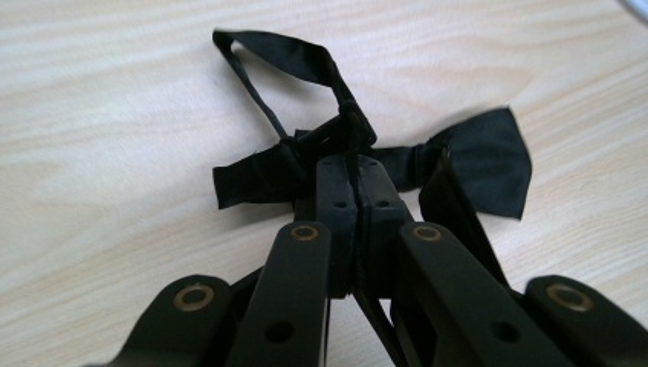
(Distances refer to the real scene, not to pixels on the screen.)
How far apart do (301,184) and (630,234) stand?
16.5 centimetres

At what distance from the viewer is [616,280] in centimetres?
15.6

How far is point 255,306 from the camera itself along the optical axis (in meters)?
0.06

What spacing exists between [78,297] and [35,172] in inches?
2.00

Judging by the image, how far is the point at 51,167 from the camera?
0.13 m

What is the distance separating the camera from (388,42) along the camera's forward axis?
154 millimetres

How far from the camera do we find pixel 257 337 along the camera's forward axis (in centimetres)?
5.0

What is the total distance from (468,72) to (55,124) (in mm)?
180

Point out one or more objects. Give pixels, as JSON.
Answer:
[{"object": "floppy black fabric bow tie", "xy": [482, 156]}]

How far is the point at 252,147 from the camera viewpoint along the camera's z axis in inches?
5.49

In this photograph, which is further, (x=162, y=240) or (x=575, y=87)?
(x=575, y=87)

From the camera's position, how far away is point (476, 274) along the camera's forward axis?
63mm

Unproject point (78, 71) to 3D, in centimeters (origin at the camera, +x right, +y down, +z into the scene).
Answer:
(-10.0, -4.6, 13.3)

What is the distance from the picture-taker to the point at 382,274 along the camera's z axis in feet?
0.28

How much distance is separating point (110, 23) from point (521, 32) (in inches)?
7.51

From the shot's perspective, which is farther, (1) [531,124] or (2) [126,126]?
(1) [531,124]

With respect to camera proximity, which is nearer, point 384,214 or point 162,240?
point 384,214

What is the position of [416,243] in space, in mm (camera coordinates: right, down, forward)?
(20, 13, 73)
